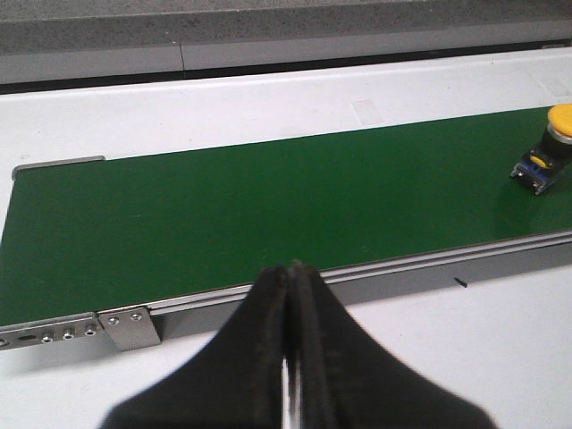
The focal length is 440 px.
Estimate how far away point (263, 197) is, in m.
0.381
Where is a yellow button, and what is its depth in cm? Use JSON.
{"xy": [547, 148], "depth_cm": 36.8}
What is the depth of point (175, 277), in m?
0.330
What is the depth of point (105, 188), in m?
0.381
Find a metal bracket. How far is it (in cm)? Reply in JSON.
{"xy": [130, 325], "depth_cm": 32.9}
